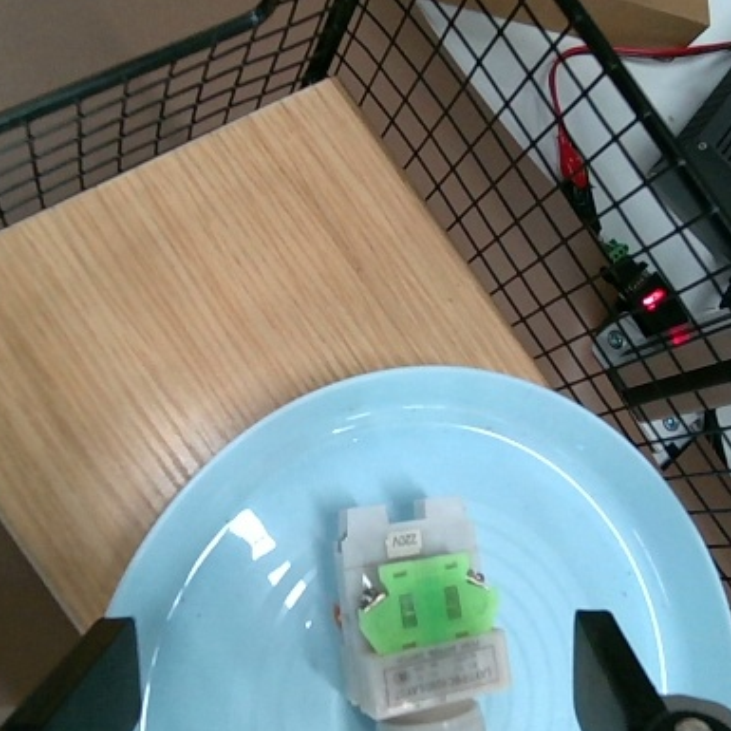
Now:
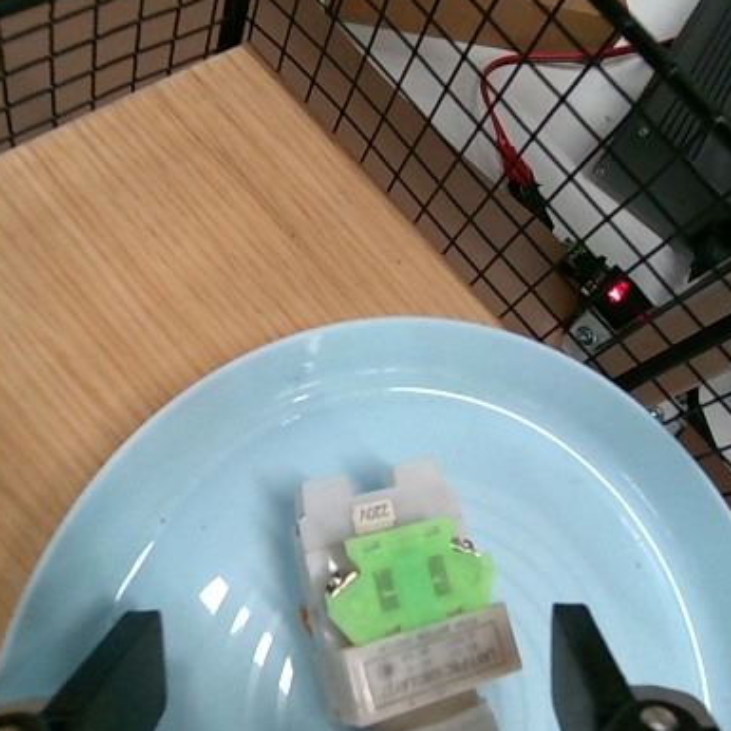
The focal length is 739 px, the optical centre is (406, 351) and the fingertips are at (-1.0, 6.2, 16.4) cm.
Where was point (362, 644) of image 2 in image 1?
[383, 654]
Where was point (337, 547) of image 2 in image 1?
[371, 568]
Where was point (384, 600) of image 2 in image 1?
[405, 619]
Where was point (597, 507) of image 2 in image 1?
[596, 541]
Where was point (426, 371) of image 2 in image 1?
[463, 410]
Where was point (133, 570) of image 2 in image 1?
[201, 558]
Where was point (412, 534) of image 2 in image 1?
[435, 566]
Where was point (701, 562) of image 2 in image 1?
[680, 598]
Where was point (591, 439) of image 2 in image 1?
[600, 482]
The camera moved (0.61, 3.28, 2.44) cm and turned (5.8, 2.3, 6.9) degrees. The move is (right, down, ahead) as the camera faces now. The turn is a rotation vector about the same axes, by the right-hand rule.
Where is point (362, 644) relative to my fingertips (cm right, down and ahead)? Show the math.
Match in image 1: (383, 654)
Lens distortion: small
Corrected for the turn = (383, 654) rotated by (-5.8, -2.3, -6.9) degrees = (395, 748)
Shift in y = 748 - 644 = 104 px
Pixels from centre = 748 - 351 = 397 px
Depth = (focal length * move down - pixels from centre * move ahead) / shift = (739 * 3.28 - 397 * 2.44) / 104 = (2423.92 - 968.68) / 104 = 1455.24 / 104 = 14.0 cm
Right of the camera = (x - centre x) * depth / focal length = (362 - 406) * 14.0 / 739 = -0.8 cm
Down from the camera = (y - centre y) * depth / focal length = (644 - 351) * 14.0 / 739 = 5.6 cm
Offset = (right, down, depth) - fingertips = (-0.8, 5.6, 14.0) - (-1.0, 6.2, 16.4) = (0.2, -0.6, -2.4) cm
Would closing now pinch that exact spot? yes
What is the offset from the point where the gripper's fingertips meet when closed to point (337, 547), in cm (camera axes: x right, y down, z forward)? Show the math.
Match in image 1: (371, 568)
Lens distortion: small
Corrected for the turn = (371, 568) rotated by (-5.8, -2.3, -6.9) degrees = (371, 657)
Shift in y = 657 - 547 = 110 px
Pixels from centre = 657 - 351 = 306 px
Depth = (focal length * move down - pixels from centre * move ahead) / shift = (739 * 3.28 - 306 * 2.44) / 110 = (2423.92 - 746.64) / 110 = 1677.28 / 110 = 15.2 cm
Right of the camera = (x - centre x) * depth / focal length = (337 - 406) * 15.2 / 739 = -1.4 cm
Down from the camera = (y - centre y) * depth / focal length = (547 - 351) * 15.2 / 739 = 4.0 cm
Offset = (right, down, depth) - fingertips = (-1.4, 4.0, 15.2) - (-1.0, 6.2, 16.4) = (-0.4, -2.2, -1.2) cm
Would closing now pinch that exact spot? no
